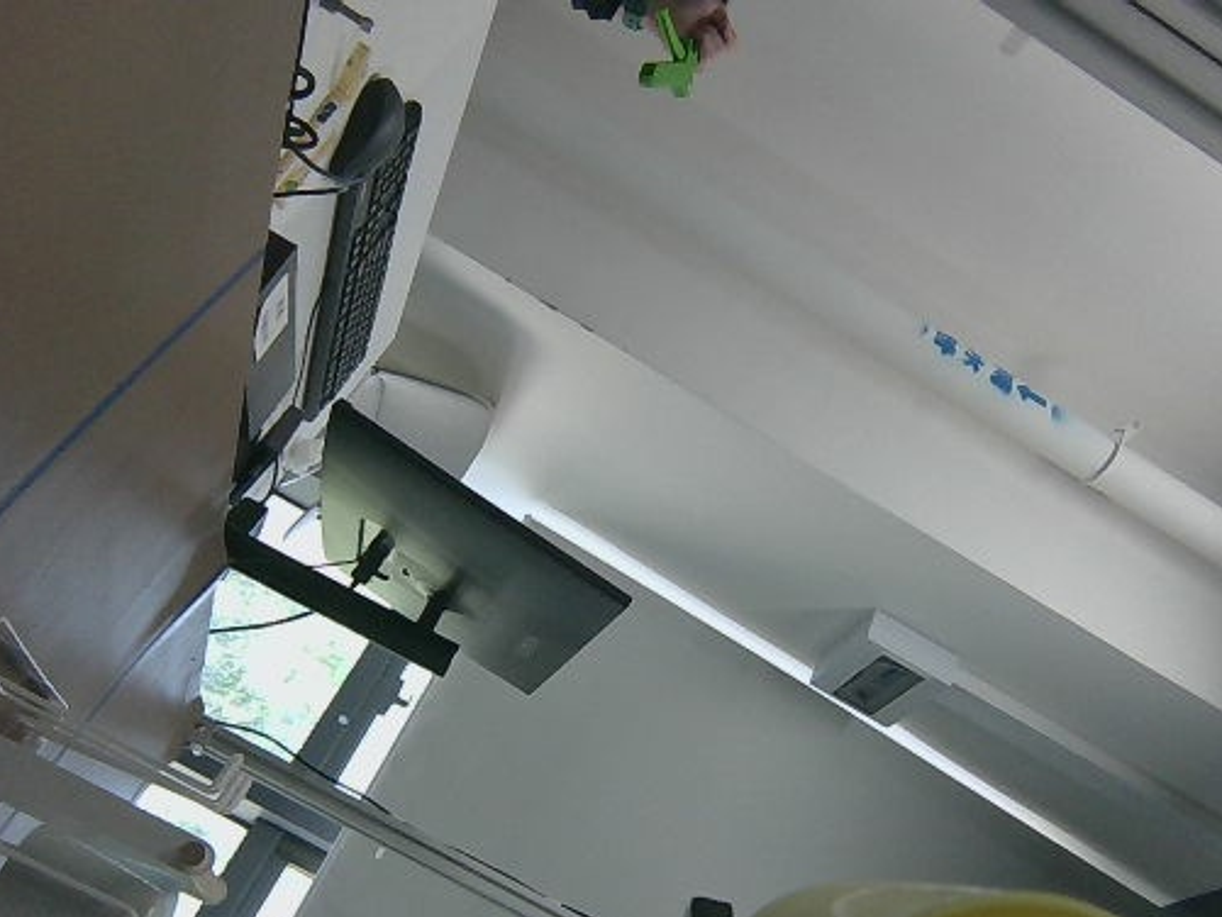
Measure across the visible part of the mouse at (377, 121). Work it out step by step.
Actual size ~ 9.6 cm
Endpoints: (352, 179), (395, 83)
Apparent size = sqrt((395 - 352)**2 + (179 - 83)**2) = 105 px
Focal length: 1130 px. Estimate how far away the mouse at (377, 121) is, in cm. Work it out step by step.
Distance = focal length * actual size / apparent size = 1130 * 9.6 / 105 = 103.3 cm
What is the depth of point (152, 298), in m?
0.613
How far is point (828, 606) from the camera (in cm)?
277.9
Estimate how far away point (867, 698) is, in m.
2.870
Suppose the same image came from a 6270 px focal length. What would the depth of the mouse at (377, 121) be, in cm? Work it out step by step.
Distance = focal length * actual size / apparent size = 6270 * 9.6 / 105 = 573.3 cm
